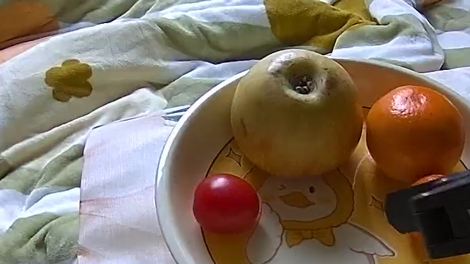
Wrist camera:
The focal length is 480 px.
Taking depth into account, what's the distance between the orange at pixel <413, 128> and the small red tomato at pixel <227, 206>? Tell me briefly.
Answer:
About 4.0 in, straight-line.
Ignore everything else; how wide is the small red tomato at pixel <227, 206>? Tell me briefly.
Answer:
Maybe 1.3 in.
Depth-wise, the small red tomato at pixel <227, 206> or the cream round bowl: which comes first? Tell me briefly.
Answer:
The small red tomato, I think.
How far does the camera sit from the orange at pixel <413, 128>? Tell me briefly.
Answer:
9.1 in.
